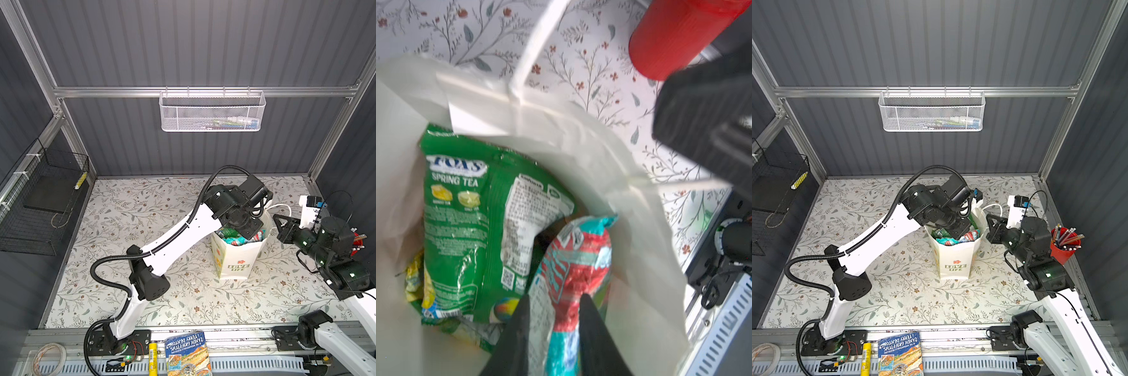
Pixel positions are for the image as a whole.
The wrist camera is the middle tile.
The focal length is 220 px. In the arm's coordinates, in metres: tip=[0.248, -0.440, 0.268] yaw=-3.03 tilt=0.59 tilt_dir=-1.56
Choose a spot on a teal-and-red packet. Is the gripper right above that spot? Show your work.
Teal-and-red packet: pixel (574, 257)
Spot straight below the gripper: (548, 282)
Offset right in the picture ≈ 0.015 m
Offset up in the picture ≈ 0.015 m
Picture right, in the arm's axes = (cos(yaw), sin(yaw)) = (cos(-3.03), sin(-3.03)) = (-0.994, -0.111)
Picture up, in the arm's axes = (-sin(yaw), cos(yaw)) = (0.111, -0.994)
Move = offset right · picture right + offset up · picture up = 0.015 · (-0.994, -0.111) + 0.015 · (0.111, -0.994) = (-0.013, -0.017) m
Target = tip + move = (0.248, -0.440) + (-0.013, -0.017) = (0.235, -0.457) m
Length of the move = √((-0.013)² + (-0.017)²) = 0.021 m
Lined up (within 0.02 m)? 0.021 ≥ 0.02, so no
